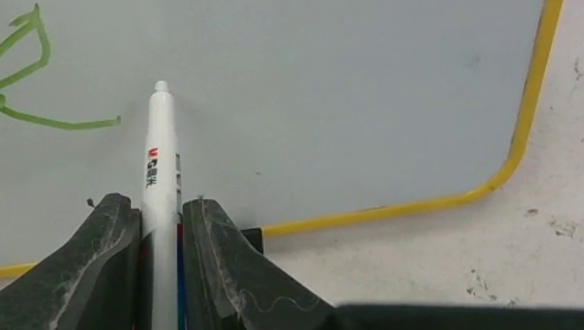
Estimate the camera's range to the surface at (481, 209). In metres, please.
roughly 0.301 m

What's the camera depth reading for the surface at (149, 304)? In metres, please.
roughly 0.112 m

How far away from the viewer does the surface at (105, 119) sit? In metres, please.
roughly 0.210 m

